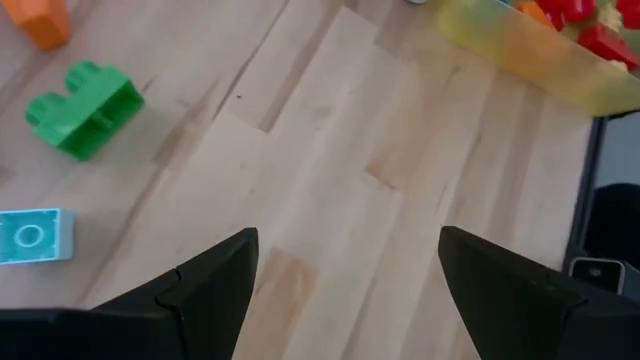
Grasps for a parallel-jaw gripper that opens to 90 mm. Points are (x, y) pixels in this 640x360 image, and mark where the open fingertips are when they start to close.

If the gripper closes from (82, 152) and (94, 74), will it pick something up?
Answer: No

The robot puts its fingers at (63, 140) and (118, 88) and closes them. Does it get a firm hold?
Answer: No

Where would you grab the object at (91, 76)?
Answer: [[54, 85], [123, 136]]

